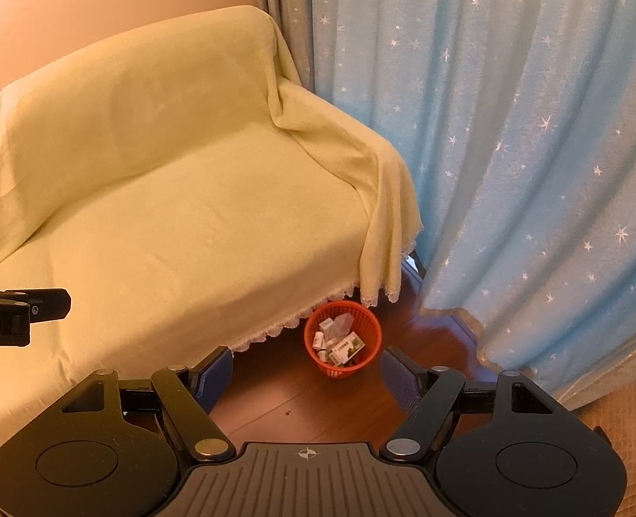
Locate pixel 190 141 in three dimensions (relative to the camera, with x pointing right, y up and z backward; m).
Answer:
(-0.384, 0.364, -0.886)

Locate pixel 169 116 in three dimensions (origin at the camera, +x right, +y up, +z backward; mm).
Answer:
(-429, 422, -806)

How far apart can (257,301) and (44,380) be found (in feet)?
1.67

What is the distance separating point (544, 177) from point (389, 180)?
1.034ft

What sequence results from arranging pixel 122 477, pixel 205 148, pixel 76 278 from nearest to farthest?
pixel 122 477 < pixel 76 278 < pixel 205 148

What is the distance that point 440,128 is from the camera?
0.58 m

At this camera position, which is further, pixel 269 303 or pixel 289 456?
pixel 269 303

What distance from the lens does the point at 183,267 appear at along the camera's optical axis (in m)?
0.64

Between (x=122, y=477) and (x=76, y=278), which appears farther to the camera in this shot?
(x=76, y=278)

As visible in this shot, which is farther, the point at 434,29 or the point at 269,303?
the point at 269,303

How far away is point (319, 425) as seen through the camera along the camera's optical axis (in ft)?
2.56

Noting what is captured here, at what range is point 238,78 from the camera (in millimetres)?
848

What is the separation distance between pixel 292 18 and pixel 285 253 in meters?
0.69

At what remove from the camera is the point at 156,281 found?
61.3 cm

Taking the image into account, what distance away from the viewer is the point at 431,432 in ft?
0.20

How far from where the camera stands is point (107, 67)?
61.4cm

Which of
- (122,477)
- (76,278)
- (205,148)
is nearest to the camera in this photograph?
(122,477)

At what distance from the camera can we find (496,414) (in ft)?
0.20

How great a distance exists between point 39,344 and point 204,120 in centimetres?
76.0

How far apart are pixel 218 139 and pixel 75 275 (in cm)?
58.3

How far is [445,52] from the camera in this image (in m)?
0.48

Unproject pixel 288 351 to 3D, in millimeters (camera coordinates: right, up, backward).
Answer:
(-86, -270, -911)

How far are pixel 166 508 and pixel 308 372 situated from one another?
34.82 inches
